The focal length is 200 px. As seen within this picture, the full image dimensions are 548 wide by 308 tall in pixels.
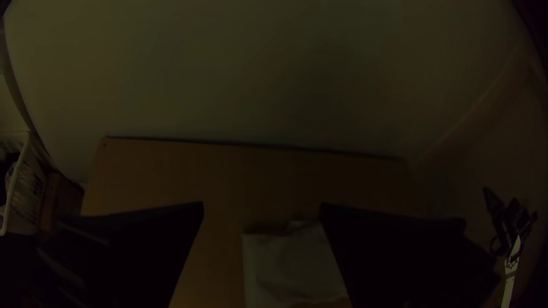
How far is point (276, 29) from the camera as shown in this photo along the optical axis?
0.307 metres

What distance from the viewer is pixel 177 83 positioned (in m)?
0.372

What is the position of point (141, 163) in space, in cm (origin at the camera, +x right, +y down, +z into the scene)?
(-30.6, 1.8, 43.9)

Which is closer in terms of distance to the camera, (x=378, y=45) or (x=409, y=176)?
(x=378, y=45)

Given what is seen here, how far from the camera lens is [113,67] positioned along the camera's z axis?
29.3 centimetres

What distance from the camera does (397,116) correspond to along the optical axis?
555mm

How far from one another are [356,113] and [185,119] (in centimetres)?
47.4

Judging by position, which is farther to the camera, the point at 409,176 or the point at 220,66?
the point at 409,176

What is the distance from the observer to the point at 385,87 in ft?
1.466

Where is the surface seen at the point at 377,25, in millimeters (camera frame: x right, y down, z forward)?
(244, -278, 295)

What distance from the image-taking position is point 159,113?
0.428 m

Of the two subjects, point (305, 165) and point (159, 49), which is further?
point (305, 165)

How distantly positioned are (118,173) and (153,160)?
10.5cm

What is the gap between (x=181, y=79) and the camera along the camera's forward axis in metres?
0.365

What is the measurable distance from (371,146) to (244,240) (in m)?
0.603

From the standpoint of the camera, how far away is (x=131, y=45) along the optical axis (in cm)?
27.1

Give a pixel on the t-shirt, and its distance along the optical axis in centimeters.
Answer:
(291,262), 39.9 centimeters

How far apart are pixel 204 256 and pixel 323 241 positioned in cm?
28.5
